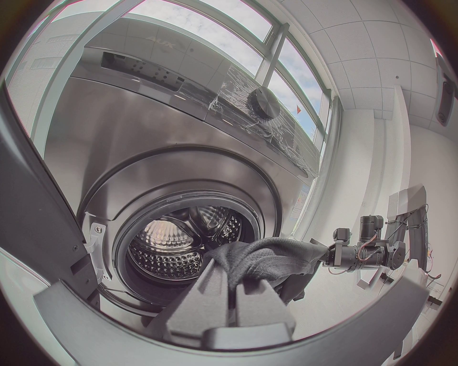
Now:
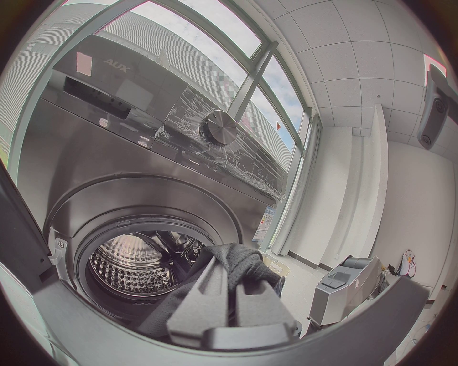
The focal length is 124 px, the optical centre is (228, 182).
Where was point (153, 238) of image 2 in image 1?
[186, 222]
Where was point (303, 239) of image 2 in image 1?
[326, 226]
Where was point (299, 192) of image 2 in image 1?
[322, 178]
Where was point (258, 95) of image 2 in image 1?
[276, 78]
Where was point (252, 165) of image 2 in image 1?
[292, 141]
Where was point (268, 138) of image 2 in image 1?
hidden
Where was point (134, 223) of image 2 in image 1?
[186, 198]
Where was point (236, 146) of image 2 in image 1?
[278, 122]
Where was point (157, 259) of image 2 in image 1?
[188, 244]
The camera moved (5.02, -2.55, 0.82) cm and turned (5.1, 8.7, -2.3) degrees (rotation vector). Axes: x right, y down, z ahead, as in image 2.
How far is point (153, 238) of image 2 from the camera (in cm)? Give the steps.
In image 1: (186, 222)
Lens distortion: too large to triangulate
Estimated depth ≈ 42.9 cm
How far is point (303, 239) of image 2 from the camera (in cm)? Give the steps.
In image 1: (326, 226)
Lens distortion: too large to triangulate
Estimated depth ≈ 190.8 cm
